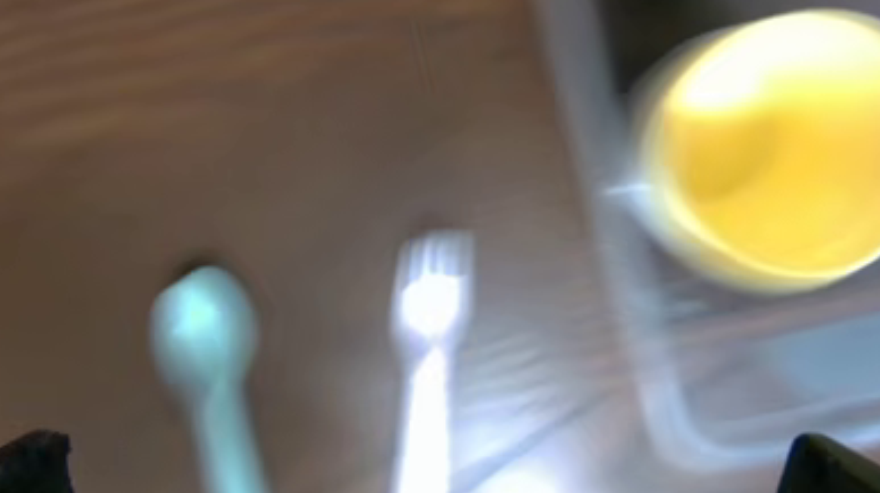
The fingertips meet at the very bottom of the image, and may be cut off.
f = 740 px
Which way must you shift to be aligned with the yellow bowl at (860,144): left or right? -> right
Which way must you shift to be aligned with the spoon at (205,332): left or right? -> left
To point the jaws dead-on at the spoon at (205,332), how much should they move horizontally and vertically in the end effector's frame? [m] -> left 0.094, down 0.125
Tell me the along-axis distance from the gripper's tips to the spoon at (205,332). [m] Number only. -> 0.206
